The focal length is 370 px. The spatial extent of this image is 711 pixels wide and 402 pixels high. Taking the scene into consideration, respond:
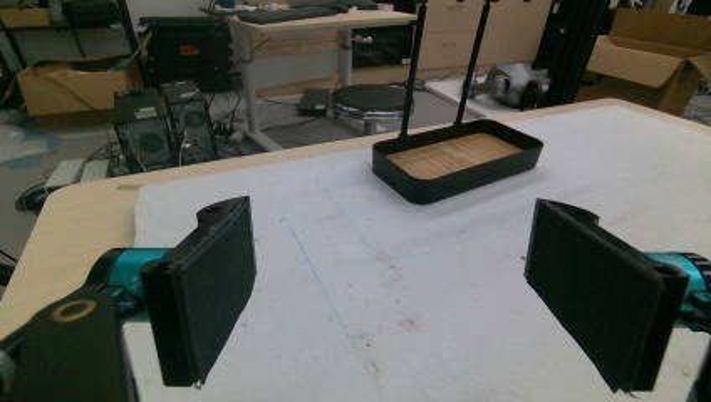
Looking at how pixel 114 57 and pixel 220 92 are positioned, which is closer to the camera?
pixel 114 57

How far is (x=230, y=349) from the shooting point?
0.761ft

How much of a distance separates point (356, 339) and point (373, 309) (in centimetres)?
2.8

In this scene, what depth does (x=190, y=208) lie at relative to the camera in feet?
1.174

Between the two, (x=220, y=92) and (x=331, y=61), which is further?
(x=220, y=92)

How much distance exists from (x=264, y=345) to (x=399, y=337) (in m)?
0.089

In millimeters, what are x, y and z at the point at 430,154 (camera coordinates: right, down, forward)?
(92, -58, 453)

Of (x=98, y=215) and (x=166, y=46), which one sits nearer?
(x=98, y=215)

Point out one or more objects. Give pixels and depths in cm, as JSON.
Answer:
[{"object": "tray", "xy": [456, 178], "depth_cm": 37.8}]

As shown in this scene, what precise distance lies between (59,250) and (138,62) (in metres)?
2.434

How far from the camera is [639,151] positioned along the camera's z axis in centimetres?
50.1

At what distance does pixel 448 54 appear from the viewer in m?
2.945

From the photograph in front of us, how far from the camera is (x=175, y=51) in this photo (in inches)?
93.28

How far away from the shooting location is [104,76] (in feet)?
6.353

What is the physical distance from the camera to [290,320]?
0.252m

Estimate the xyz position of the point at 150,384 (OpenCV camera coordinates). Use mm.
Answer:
(-121, 108, 212)

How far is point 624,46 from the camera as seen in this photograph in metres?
1.857

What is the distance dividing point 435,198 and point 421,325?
0.156 meters
